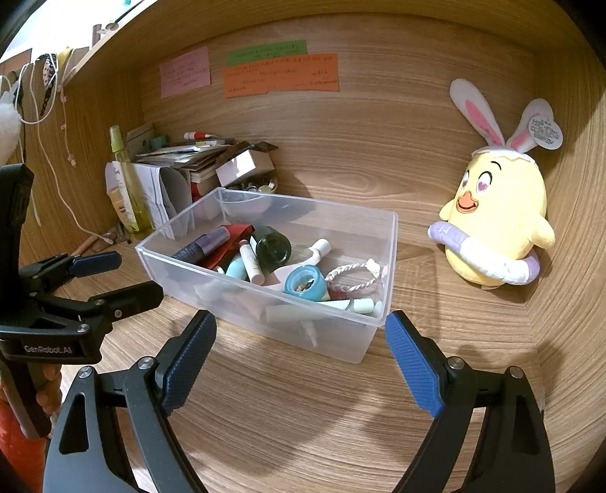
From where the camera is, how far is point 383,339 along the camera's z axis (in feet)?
0.697

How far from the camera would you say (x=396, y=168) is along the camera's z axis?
34.2 cm

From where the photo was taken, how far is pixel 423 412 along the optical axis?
14.4 cm

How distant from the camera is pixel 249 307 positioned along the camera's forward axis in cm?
19.5

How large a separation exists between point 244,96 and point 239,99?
0.011 meters

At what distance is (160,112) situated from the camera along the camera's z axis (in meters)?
0.411

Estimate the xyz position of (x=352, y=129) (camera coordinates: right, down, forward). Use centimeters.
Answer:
(7.8, -18.2, 33.2)

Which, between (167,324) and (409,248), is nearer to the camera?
(167,324)

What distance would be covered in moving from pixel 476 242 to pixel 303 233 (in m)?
0.220

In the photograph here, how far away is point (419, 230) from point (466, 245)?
169mm

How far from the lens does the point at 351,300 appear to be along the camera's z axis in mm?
230

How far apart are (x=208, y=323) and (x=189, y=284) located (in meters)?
0.135

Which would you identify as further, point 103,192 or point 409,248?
point 103,192

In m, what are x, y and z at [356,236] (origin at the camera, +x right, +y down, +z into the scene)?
(0.068, -0.013, 0.298)

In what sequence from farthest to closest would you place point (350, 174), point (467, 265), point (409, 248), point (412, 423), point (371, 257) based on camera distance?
point (350, 174), point (409, 248), point (371, 257), point (467, 265), point (412, 423)

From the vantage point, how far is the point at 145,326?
22.3 centimetres

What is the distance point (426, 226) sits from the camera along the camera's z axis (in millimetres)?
372
